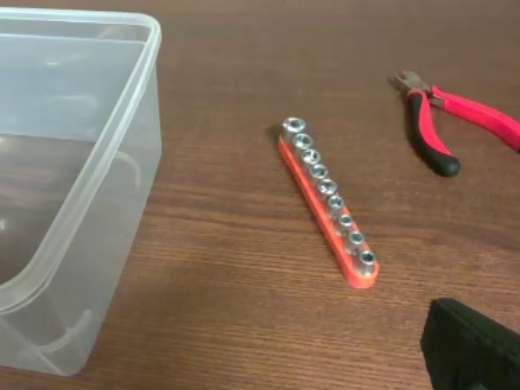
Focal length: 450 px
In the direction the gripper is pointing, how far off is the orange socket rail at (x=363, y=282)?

11.9 centimeters

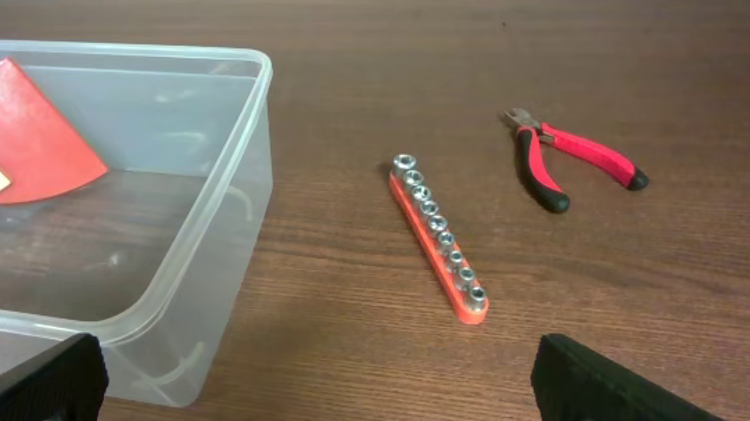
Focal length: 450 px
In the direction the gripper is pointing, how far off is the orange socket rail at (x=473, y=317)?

11.9 centimeters

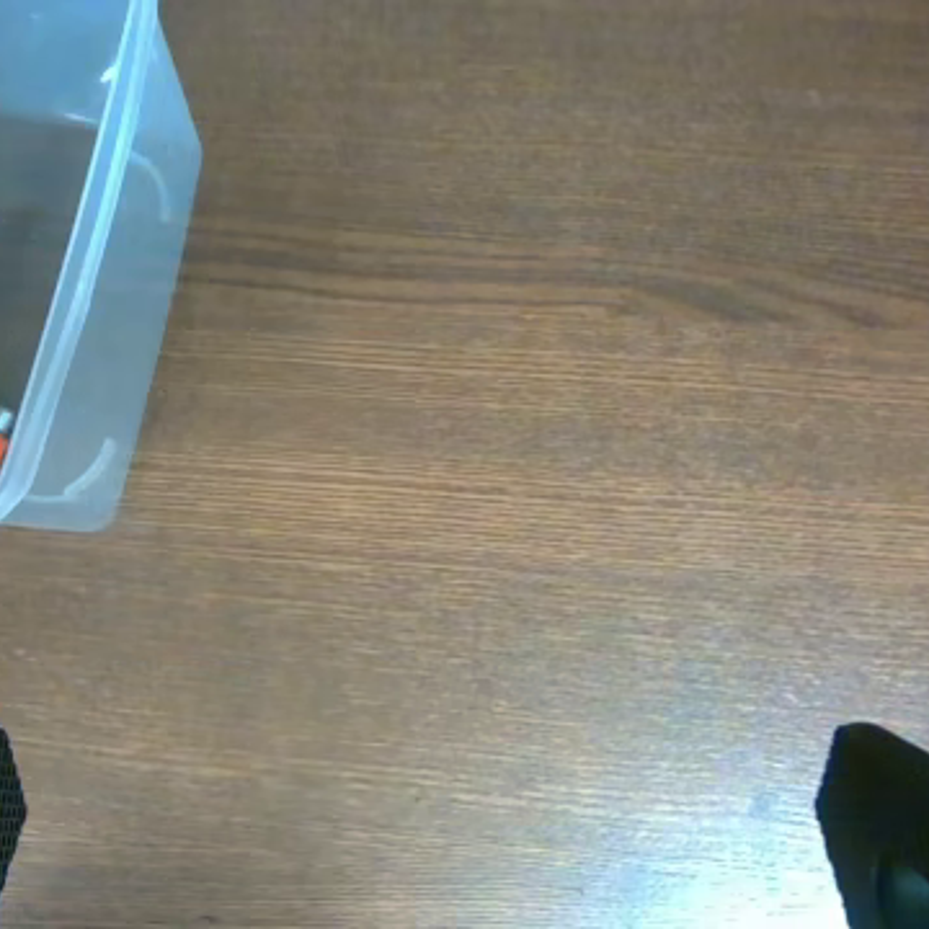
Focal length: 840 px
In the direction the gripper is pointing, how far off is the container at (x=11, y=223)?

27.4 centimeters

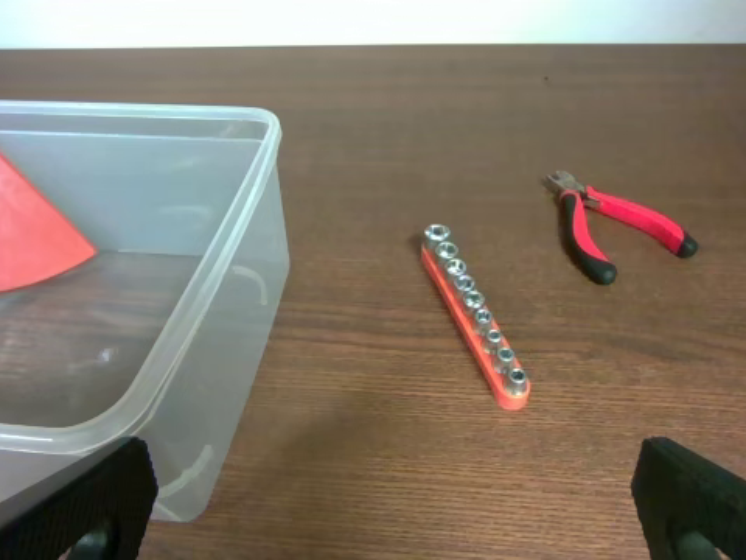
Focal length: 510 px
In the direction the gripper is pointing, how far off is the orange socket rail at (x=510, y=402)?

12.5 centimeters

